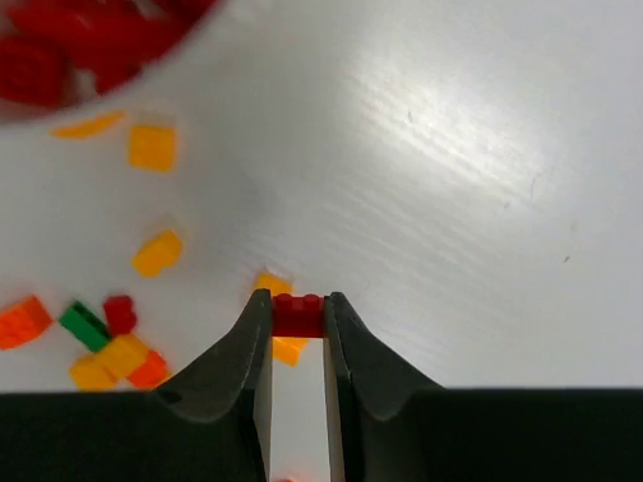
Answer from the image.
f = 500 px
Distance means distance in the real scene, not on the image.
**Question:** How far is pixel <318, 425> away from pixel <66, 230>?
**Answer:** Around 0.147 m.

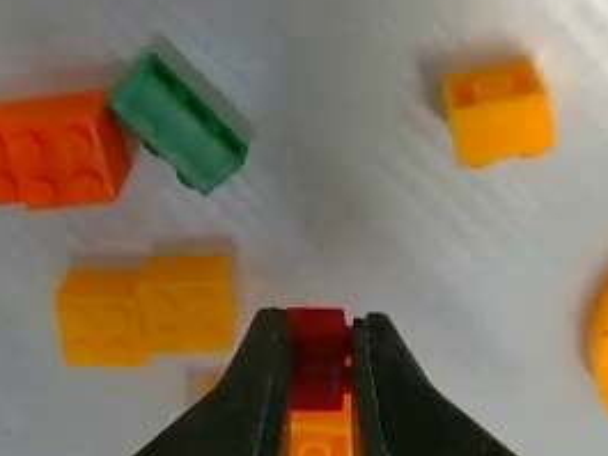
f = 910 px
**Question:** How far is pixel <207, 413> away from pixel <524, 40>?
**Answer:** Around 0.084 m.

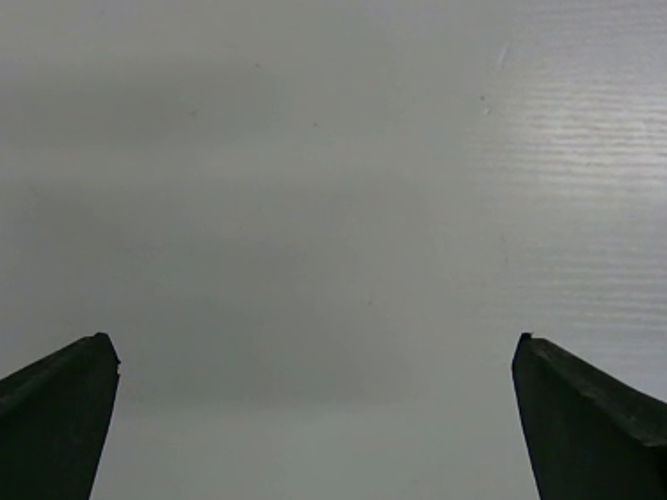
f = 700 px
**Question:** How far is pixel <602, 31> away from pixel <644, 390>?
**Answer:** Around 0.145 m.

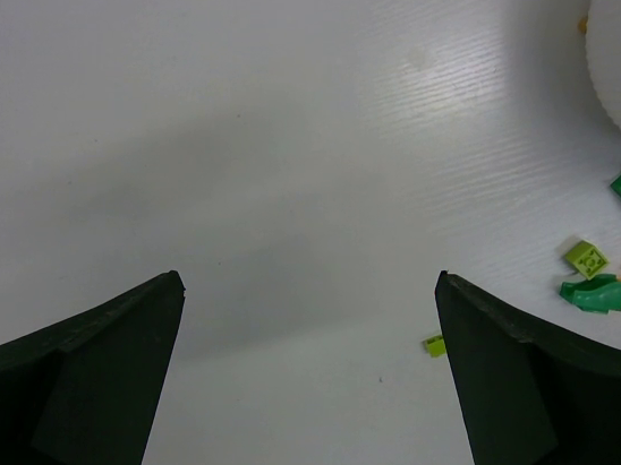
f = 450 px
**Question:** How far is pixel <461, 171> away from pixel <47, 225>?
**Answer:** Around 0.262 m.

